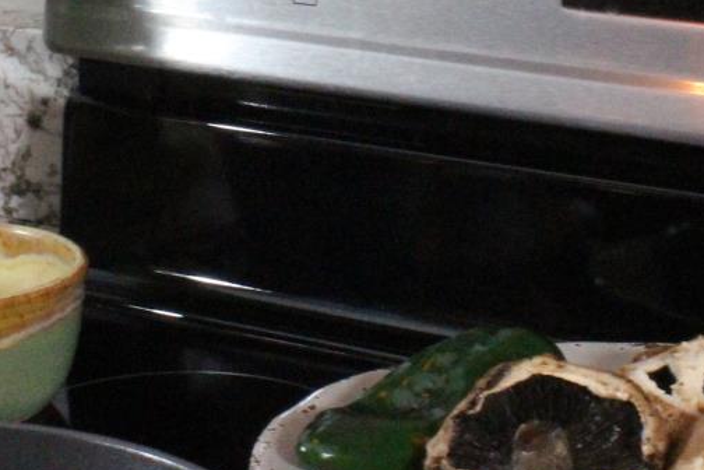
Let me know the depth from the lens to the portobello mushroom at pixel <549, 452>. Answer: About 102.1 cm from the camera.
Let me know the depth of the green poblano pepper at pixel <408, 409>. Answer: About 109.2 cm from the camera.
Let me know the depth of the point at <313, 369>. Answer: About 125.1 cm from the camera.
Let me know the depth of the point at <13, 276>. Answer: About 121.4 cm from the camera.
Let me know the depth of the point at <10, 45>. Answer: About 136.6 cm from the camera.
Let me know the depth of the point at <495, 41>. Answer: About 115.2 cm from the camera.
